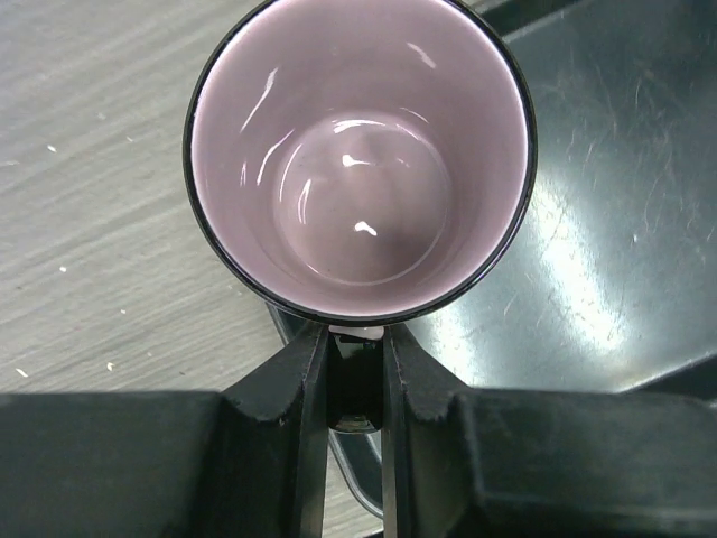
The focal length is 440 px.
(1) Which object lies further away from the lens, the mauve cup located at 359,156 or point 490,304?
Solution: point 490,304
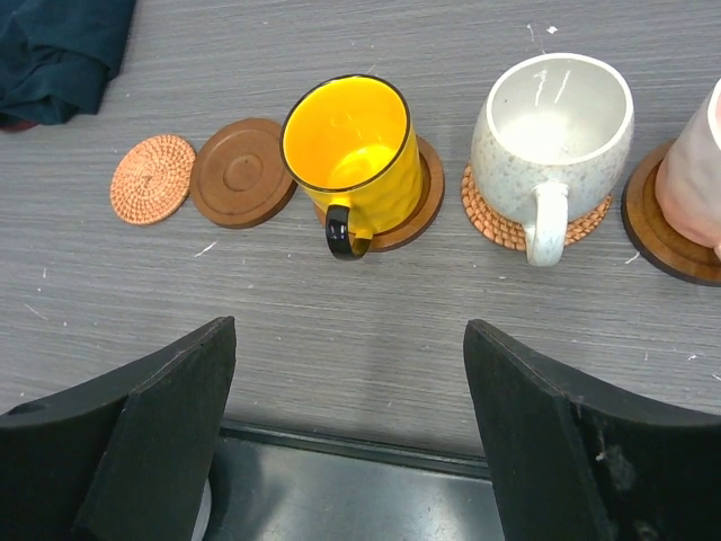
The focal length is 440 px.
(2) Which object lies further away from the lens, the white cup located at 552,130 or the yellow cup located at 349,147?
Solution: the yellow cup
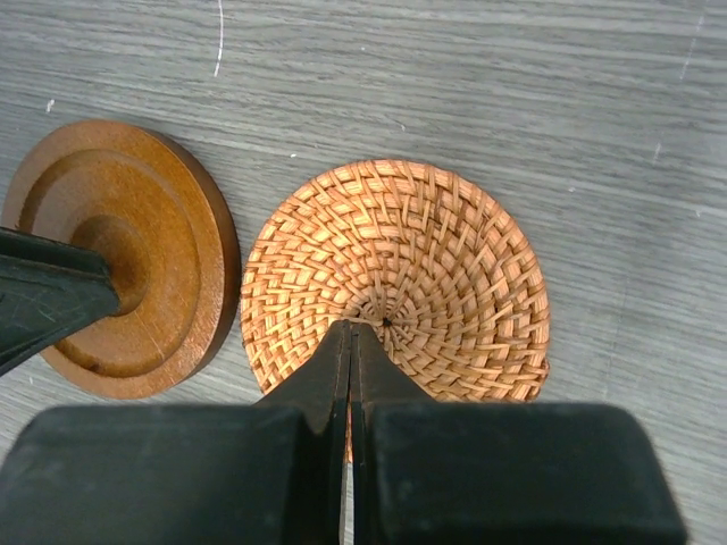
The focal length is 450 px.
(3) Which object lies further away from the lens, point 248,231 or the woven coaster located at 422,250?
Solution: point 248,231
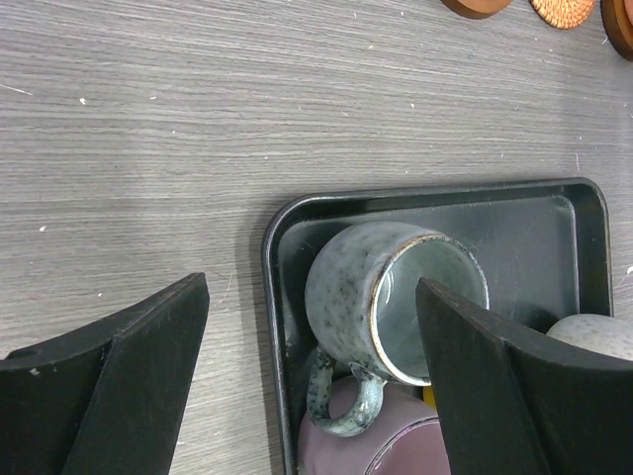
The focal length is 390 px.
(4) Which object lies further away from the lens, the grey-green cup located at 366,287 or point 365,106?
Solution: point 365,106
